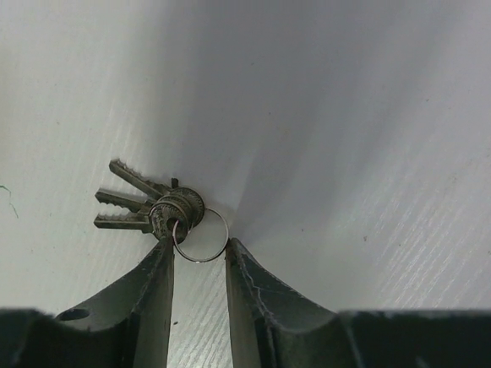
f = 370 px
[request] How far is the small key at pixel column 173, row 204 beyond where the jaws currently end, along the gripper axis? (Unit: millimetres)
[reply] The approach depth from the fingertips to the small key at pixel column 173, row 204 is about 9 mm.
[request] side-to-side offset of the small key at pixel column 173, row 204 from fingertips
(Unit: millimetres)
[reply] Measured sideways from the fingers, the position of the small key at pixel column 173, row 204 is 10 mm left.
